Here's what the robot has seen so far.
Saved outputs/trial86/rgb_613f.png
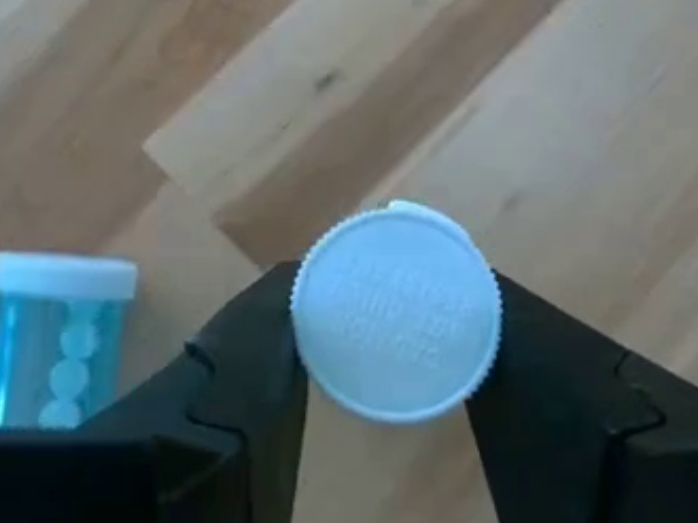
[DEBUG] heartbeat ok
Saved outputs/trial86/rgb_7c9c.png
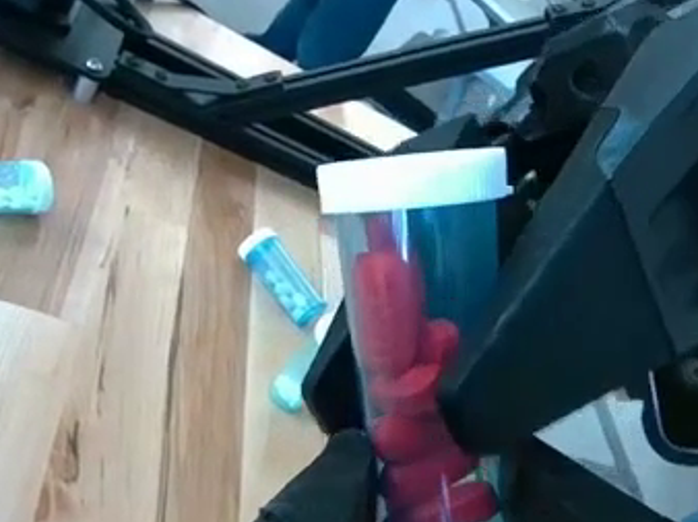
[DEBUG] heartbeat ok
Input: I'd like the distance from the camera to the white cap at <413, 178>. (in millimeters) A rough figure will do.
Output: 93 mm.
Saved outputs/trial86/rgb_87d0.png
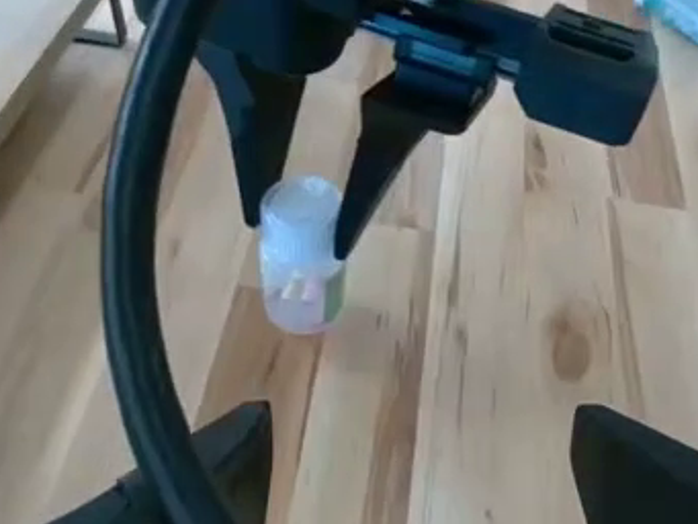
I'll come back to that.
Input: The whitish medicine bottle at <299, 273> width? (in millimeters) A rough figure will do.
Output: 30 mm.
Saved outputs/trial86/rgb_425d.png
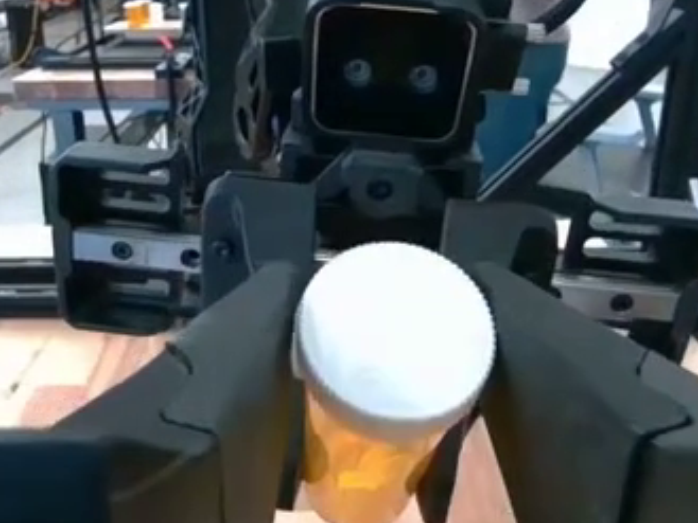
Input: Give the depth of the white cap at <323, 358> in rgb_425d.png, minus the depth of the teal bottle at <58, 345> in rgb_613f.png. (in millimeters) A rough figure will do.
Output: -51 mm.
